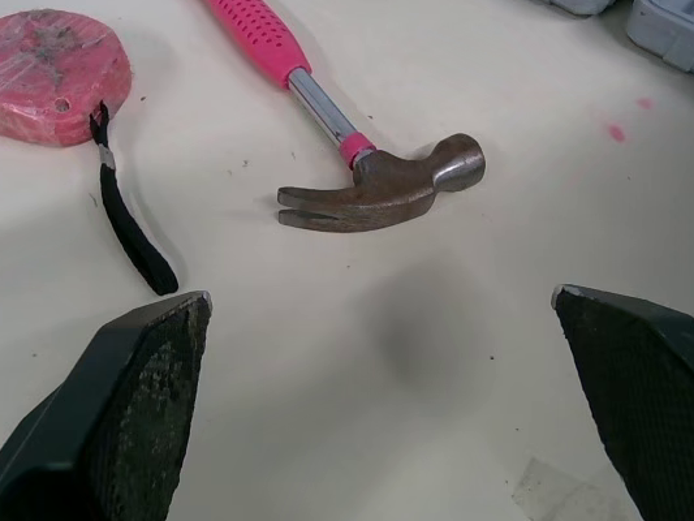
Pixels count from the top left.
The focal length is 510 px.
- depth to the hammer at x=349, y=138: 16.9 centimeters.
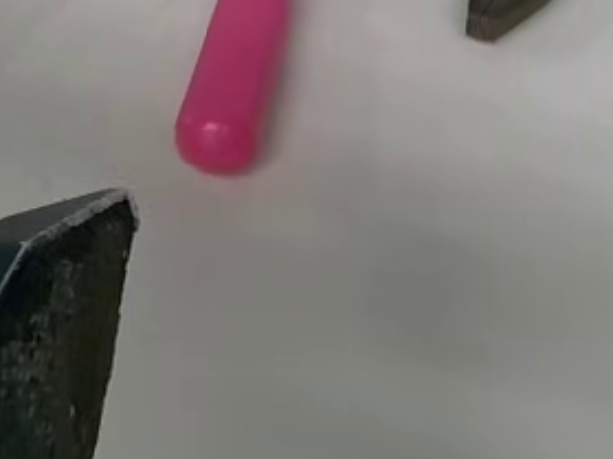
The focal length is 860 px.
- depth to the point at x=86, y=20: 25.2 centimeters.
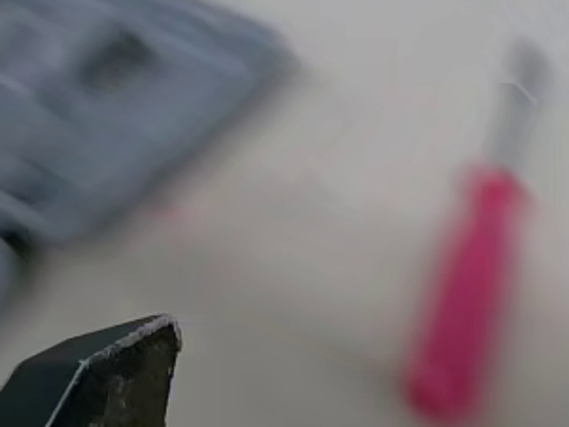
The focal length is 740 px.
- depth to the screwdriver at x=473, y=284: 20.7 centimeters.
